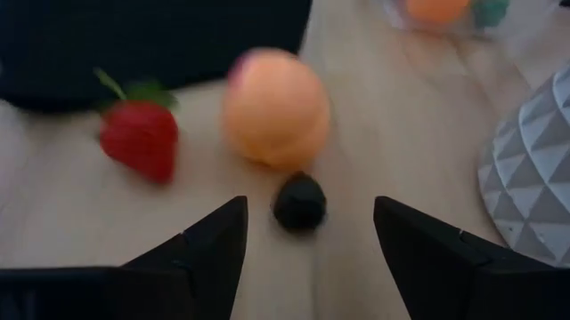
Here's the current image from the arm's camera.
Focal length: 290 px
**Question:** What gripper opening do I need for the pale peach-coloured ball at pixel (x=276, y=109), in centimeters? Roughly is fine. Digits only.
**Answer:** 5

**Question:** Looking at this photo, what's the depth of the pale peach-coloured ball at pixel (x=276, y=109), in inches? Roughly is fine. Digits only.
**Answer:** 5

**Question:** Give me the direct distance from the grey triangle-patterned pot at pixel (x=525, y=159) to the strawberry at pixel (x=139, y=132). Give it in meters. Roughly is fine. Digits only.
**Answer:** 0.16

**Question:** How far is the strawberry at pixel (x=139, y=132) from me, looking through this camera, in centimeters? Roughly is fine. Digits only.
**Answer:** 12

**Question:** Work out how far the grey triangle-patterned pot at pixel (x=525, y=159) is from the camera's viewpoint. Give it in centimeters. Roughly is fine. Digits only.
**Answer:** 12

